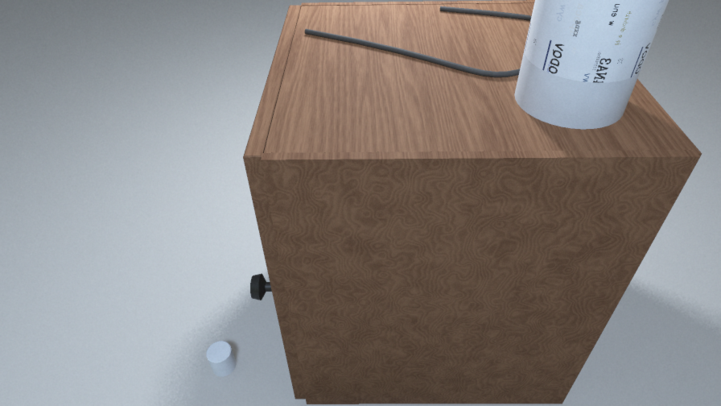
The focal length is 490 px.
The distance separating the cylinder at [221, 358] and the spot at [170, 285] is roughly 19.1 cm.
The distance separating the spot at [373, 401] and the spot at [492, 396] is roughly 14.5 cm.
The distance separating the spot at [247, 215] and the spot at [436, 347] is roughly 46.6 cm.
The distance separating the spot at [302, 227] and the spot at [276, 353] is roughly 32.7 cm.
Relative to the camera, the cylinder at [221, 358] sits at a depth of 62.1 cm.
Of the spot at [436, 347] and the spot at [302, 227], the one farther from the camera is the spot at [436, 347].
